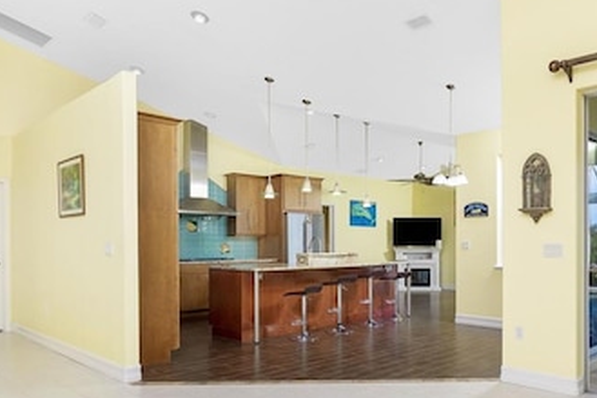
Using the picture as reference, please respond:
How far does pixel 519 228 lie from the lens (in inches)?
157

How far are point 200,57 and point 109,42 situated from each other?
116 cm

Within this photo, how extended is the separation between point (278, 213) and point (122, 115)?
17.7 ft

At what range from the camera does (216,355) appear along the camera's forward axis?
5453mm

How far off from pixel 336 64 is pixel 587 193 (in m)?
3.22

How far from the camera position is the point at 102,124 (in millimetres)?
5006

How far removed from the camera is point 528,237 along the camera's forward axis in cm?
393

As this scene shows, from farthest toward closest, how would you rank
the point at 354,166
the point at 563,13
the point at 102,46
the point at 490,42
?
1. the point at 354,166
2. the point at 102,46
3. the point at 490,42
4. the point at 563,13

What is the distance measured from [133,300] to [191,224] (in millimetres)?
4557

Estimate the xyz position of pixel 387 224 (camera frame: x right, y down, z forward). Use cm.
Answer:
(218, 63, 1223)

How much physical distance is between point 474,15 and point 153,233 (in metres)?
3.57

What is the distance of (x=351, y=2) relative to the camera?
191 inches

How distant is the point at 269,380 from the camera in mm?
4343

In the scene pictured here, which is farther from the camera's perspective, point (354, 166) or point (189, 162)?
point (354, 166)

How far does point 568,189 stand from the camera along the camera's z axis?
371 centimetres

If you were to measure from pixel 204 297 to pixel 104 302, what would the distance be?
140 inches

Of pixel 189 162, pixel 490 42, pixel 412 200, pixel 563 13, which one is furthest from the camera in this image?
pixel 412 200

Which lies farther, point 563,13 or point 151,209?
point 151,209

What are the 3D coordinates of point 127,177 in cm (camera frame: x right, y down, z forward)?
(-139, -16, 460)

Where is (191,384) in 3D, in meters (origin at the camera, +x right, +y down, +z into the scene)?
(-0.87, 1.55, 4.33)

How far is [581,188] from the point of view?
372 cm

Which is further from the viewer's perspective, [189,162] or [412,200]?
[412,200]

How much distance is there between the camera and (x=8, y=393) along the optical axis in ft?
14.1
